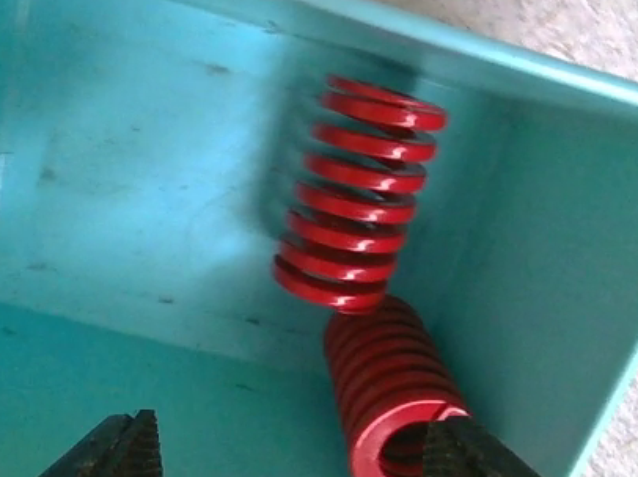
Query: If you measured the large spring seen at 335,259 with a tape, what would you get along its longest side? Give it in inches.
Result: 2.0 inches
Query: Does the large spring seen at 335,259 measure less than 0.6 inches from side to side? (yes/no)
Result: No
Query: So how far away from us is the teal bin in this picture? Give it in inches.
Result: 6.0 inches
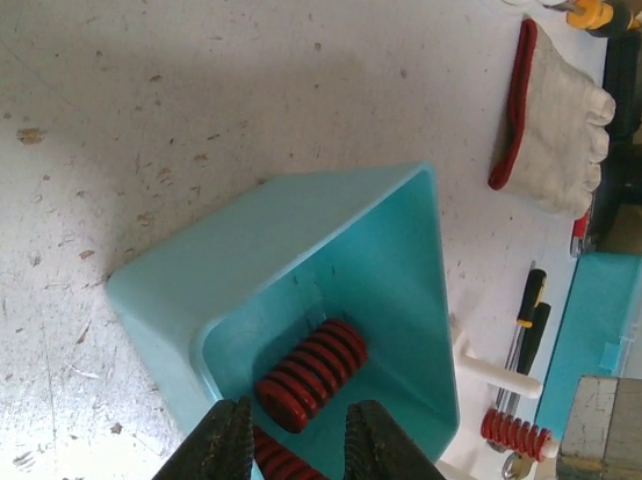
Query: If you measured the small red spring seen at 315,370 with a tape, what would you get along its longest side? Give it in inches.
Result: 2.3 inches
Query: Does the small red spring seen at 315,370 measure less than 2 inches from side to side? (yes/no)
Result: Yes
Query: So how far away from us is the large spring seen at 506,429 in this picture? Give it in inches.
Result: 16.0 inches
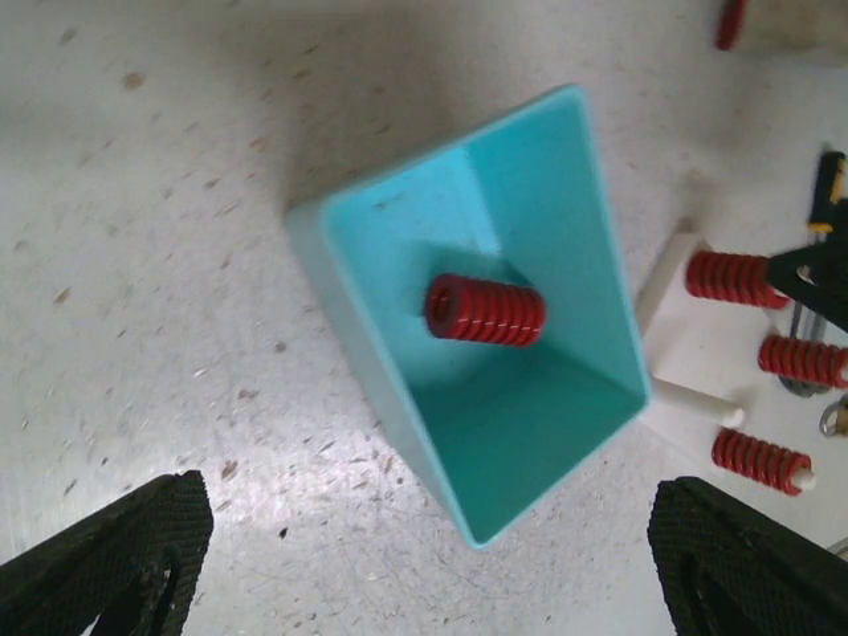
Query: If you measured the large red spring seen at 475,310 with a tape, what would you get along its longest side? Give it in inches.
Result: 2.2 inches
Query: Does the large red spring seen at 475,310 measure less than 2 inches from side to side? (yes/no)
Result: Yes
Query: So how far away from us is the large red spring seen at 475,310 in this picture? Give it in inches.
Result: 8.7 inches
